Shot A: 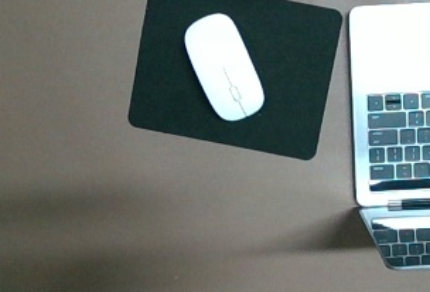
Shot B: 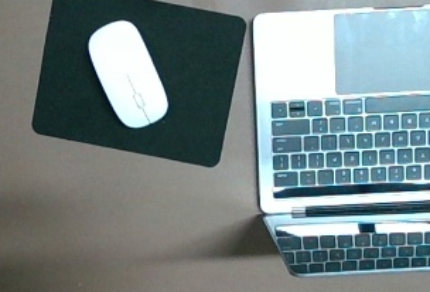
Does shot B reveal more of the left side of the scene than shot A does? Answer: No
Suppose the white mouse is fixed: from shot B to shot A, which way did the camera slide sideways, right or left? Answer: Left
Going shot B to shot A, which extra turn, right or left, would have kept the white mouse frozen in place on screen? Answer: Right
